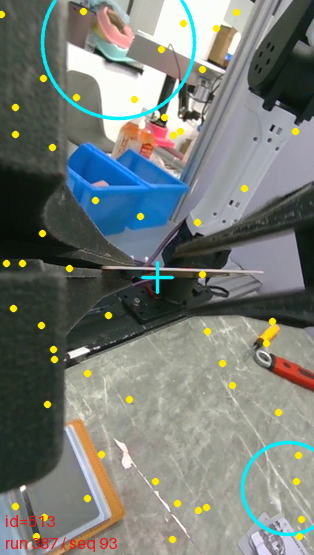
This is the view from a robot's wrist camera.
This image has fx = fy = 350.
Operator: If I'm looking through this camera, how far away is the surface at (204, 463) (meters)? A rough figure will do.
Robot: 0.38
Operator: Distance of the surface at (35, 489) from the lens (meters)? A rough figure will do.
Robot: 0.29
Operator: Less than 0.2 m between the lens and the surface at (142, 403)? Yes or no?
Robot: No.
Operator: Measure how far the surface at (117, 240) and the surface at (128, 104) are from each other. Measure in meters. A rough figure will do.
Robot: 2.60
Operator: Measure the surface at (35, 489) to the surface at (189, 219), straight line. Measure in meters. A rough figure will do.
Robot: 0.38
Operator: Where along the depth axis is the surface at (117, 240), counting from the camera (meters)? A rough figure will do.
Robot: 0.73
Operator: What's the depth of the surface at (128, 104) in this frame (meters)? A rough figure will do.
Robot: 2.94
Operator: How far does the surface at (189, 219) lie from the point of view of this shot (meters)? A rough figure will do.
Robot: 0.52
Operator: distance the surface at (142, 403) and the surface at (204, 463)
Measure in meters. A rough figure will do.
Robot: 0.10
